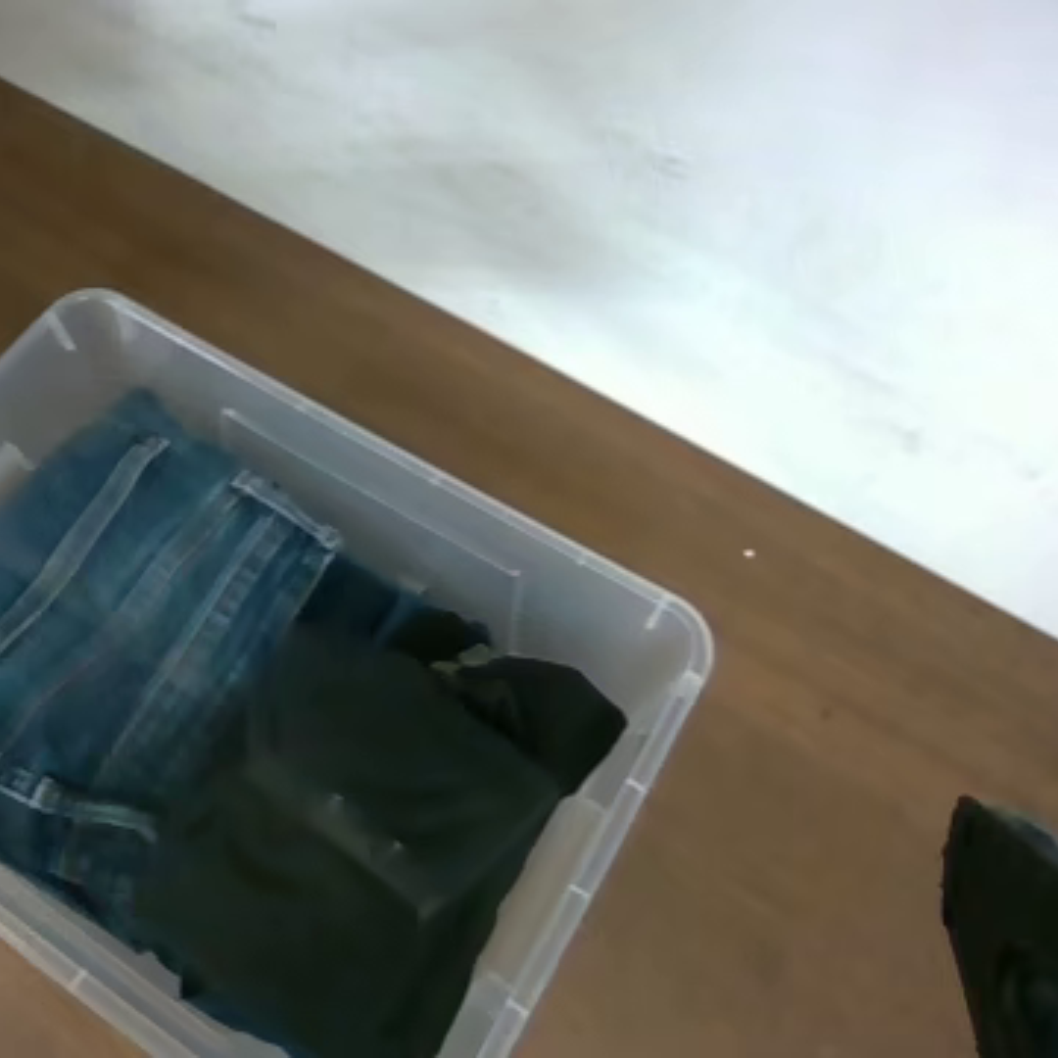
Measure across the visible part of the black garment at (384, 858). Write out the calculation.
Actual size ≈ 12.7 cm
Opposite edges: (215, 778), (494, 910)
Size in pixels = √((494 − 215)² + (910 − 778)²) = 309 px
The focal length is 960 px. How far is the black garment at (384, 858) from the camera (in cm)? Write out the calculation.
Distance from the camera = focal length × actual size / size in pixels = 960 × 12.7 / 309 = 39.5 cm
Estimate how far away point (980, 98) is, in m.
0.376
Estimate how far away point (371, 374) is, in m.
0.674
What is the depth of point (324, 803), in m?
0.383
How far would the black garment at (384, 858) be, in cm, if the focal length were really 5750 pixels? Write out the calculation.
Distance from the camera = focal length × actual size / size in pixels = 5750 × 12.7 / 309 = 236.3 cm
